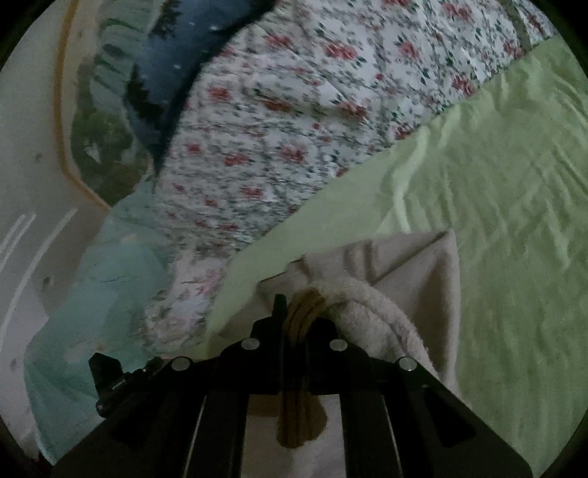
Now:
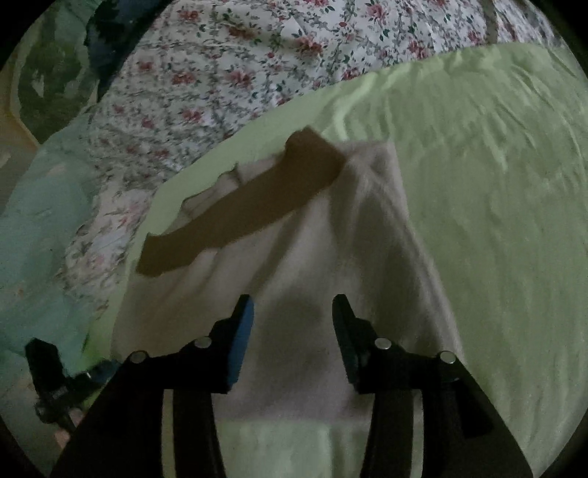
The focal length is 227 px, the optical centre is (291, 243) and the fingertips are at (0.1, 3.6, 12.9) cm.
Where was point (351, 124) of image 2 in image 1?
[412, 207]
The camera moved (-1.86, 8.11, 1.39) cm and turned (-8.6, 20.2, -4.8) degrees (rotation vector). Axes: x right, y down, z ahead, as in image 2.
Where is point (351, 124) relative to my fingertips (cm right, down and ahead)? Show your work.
In image 1: (412, 207)
Lens distortion: too large to triangulate
Estimated depth ≈ 25.8 cm
Right of the camera ≈ 7.9 cm
Down from the camera ≈ -15.4 cm
From the fingertips = (right, down, depth) - fingertips = (7.9, -15.4, 25.8) - (0.1, 3.6, 12.9) = (7.8, -19.0, 12.9) cm
Between the fingers? no
